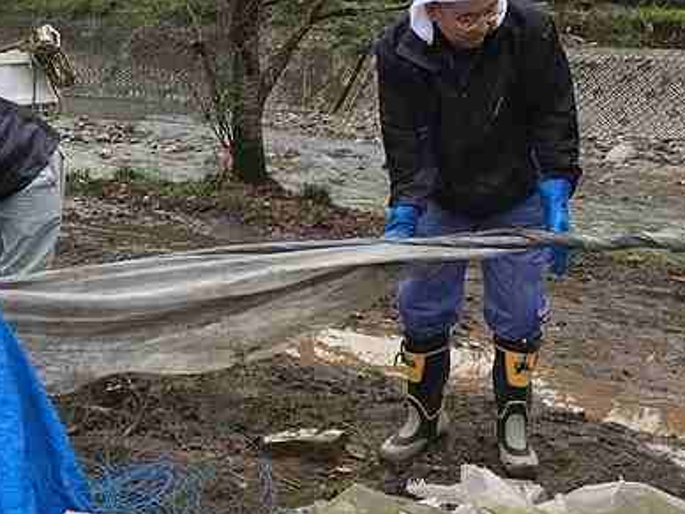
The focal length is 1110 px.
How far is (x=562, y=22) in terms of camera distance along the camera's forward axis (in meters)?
12.3

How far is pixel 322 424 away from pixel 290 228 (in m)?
3.89

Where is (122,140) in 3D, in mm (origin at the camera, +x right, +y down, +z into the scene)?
(-2868, -1521, 14240)

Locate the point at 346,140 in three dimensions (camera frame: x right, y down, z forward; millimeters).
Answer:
(54, -1561, 14830)

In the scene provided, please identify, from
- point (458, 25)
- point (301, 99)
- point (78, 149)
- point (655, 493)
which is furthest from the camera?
point (301, 99)

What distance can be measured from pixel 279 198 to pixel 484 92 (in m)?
5.50

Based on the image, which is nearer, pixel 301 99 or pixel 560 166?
pixel 560 166

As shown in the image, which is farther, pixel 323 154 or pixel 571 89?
pixel 323 154

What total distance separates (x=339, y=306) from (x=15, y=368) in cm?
91

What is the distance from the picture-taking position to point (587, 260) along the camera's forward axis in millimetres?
7135

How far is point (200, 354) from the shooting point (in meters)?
3.16

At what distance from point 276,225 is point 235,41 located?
1.59 metres

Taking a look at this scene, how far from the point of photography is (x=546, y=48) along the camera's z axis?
350 cm

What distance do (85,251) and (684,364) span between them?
12.6 feet

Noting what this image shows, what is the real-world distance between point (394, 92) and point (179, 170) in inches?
334

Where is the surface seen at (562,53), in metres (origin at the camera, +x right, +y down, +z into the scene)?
(0.70, -0.65, 3.62)

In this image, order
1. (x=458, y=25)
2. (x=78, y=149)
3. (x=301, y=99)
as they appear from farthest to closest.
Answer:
1. (x=301, y=99)
2. (x=78, y=149)
3. (x=458, y=25)

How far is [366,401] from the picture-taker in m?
4.53

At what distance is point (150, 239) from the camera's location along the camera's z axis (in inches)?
309

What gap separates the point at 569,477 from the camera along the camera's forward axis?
3869mm

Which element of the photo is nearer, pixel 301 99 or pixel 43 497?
pixel 43 497

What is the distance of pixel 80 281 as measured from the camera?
3.12 metres

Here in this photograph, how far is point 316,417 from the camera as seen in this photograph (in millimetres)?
4326
